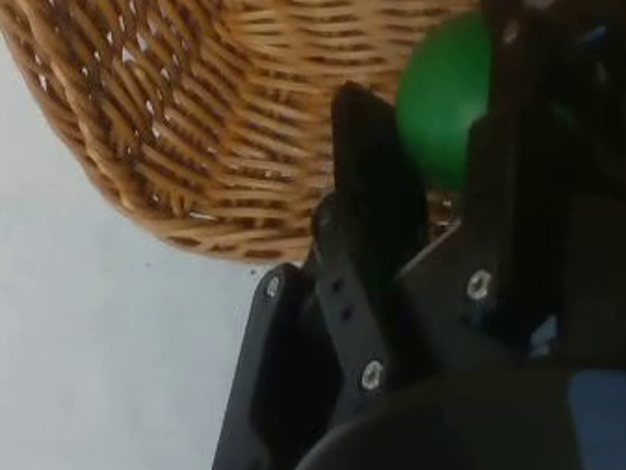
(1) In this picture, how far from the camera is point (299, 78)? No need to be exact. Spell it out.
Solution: thirty-three centimetres
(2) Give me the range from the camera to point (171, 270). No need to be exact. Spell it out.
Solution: forty-four centimetres
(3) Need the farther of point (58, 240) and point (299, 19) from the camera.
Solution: point (58, 240)
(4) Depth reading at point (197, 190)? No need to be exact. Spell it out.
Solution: thirty-three centimetres
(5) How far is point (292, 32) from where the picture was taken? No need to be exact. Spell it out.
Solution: thirty-two centimetres
